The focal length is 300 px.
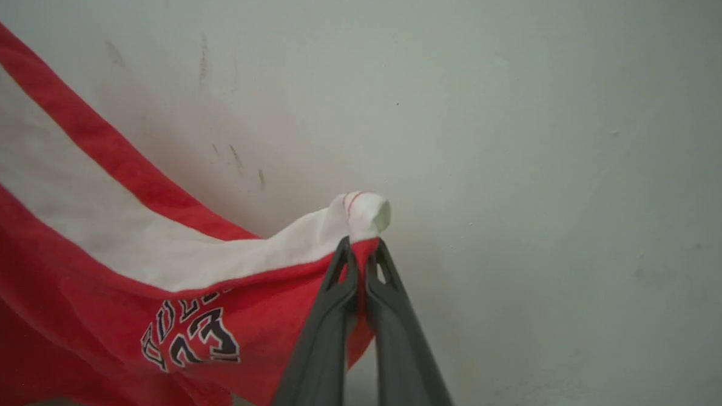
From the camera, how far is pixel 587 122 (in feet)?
0.459

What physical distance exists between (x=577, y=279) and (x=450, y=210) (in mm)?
95

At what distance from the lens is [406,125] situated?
0.519 ft

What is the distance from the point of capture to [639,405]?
0.246m

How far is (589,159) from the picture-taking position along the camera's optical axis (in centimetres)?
14.8

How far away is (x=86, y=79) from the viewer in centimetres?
18.1

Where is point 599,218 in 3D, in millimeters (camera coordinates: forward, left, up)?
(163, -132, -9)

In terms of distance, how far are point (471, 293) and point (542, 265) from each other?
50 millimetres

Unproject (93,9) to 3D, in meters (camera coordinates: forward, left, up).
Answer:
(0.158, 0.148, 0.107)

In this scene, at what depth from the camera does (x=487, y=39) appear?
0.131 m

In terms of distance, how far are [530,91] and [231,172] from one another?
0.579 ft

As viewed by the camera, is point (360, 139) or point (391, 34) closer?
point (391, 34)

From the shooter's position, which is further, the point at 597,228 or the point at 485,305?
the point at 485,305

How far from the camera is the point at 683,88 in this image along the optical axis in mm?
125

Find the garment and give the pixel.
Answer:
(96,280)

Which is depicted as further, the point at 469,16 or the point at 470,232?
the point at 470,232

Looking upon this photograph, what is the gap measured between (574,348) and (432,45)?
23.9 cm

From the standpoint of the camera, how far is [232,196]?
0.207m
